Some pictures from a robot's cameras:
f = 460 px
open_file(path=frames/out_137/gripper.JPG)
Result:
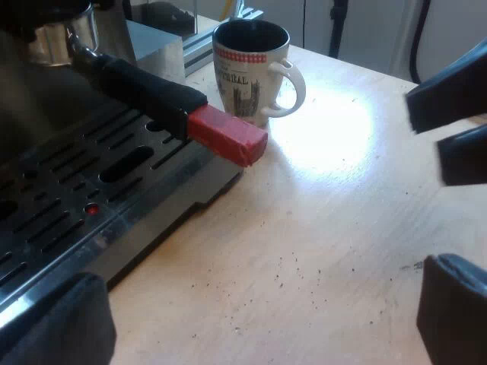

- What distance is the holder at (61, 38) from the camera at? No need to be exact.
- Approx. 311 mm.
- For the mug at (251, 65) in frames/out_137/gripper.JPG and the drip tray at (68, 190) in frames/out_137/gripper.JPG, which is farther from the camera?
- The mug.
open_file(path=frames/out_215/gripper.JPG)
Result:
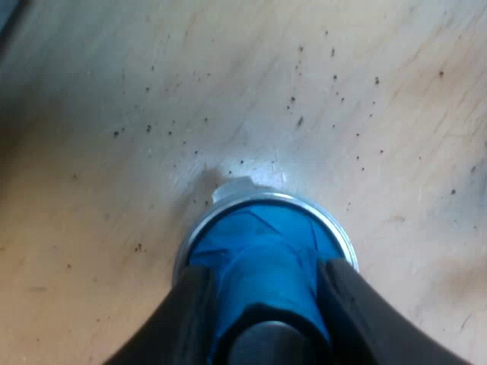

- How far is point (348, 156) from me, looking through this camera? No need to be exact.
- Approx. 188 mm.
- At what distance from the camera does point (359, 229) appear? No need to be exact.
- Approx. 191 mm.
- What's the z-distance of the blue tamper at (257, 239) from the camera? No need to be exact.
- Approx. 120 mm.
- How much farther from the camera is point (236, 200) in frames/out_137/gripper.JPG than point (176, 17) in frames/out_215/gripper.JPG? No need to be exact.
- 268 mm.
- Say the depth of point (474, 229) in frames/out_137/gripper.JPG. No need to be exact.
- Approx. 426 mm.
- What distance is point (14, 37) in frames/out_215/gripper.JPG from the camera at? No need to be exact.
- Approx. 163 mm.
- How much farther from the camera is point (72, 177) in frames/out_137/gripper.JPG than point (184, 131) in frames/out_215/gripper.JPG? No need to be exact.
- 202 mm.
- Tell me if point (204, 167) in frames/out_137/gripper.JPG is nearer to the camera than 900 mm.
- Yes.
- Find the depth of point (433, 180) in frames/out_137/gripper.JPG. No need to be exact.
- Approx. 476 mm.
